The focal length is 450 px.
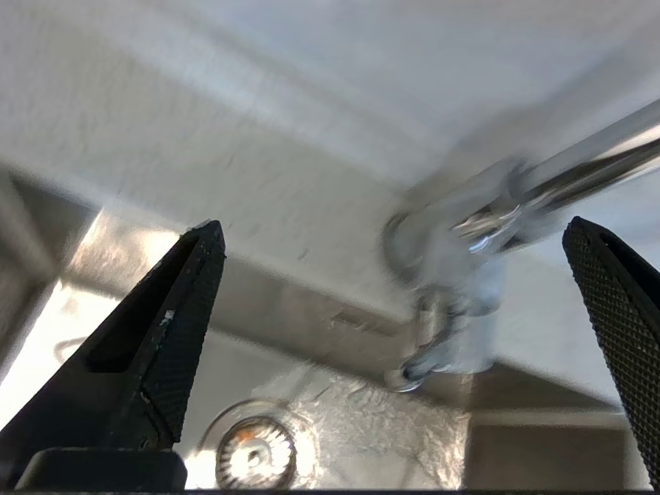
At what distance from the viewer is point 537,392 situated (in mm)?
402

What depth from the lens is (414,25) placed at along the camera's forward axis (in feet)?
0.655

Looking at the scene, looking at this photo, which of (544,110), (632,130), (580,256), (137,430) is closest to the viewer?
(137,430)

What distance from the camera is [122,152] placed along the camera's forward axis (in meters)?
0.256

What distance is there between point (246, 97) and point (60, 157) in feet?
0.345

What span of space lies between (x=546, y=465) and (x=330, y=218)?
1.048 ft

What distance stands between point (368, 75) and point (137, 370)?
20.0cm

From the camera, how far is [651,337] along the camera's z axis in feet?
0.257

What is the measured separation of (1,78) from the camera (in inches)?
9.40

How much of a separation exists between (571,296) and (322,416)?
28.6cm

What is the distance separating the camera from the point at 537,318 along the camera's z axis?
35.0 cm

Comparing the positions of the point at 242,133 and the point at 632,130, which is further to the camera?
the point at 242,133

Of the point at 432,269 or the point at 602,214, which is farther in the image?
the point at 602,214

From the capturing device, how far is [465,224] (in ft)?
0.734

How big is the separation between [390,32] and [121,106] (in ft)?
0.511

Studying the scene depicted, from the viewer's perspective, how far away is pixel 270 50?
23.6cm

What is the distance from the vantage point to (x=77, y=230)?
294 mm

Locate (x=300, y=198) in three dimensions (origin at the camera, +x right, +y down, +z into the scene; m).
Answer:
(-0.019, -0.032, 0.293)

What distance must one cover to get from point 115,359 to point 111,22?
22.7 centimetres

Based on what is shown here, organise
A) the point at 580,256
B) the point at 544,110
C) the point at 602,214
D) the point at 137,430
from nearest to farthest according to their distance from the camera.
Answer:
1. the point at 137,430
2. the point at 580,256
3. the point at 544,110
4. the point at 602,214

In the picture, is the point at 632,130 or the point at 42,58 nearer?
the point at 632,130

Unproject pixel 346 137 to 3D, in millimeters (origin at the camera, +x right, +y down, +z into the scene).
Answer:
(10, -69, 286)

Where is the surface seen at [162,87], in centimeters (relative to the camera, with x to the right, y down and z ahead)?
(-9.8, -9.4, 27.0)
